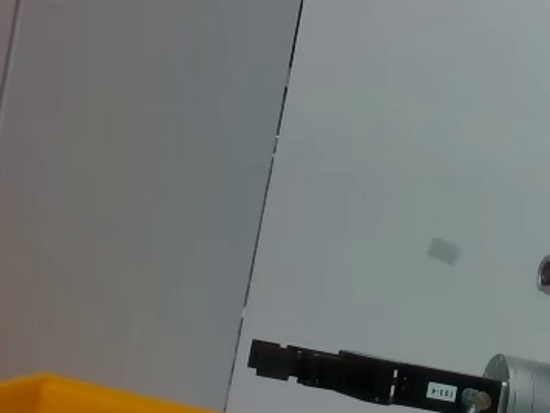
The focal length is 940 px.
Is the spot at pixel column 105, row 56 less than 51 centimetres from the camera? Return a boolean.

False

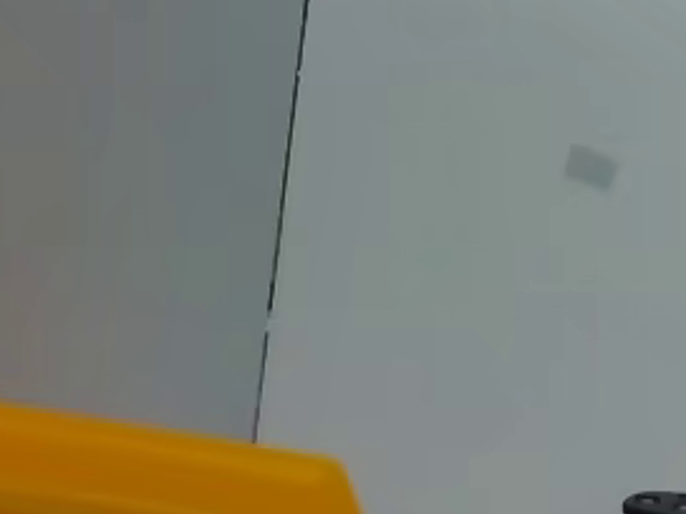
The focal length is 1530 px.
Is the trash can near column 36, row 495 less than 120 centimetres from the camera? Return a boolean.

True

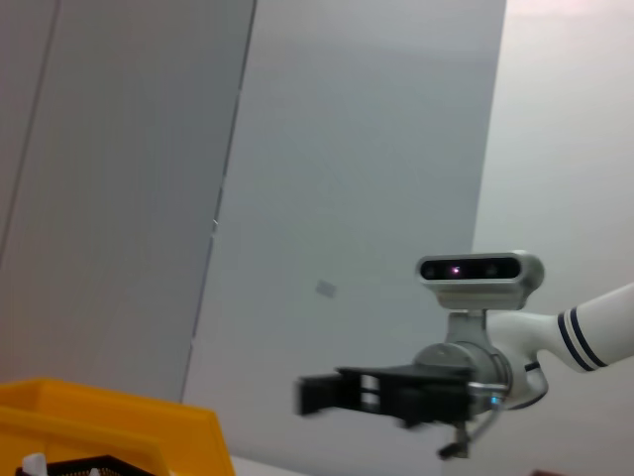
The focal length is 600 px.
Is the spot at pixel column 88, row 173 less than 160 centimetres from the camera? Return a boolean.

True

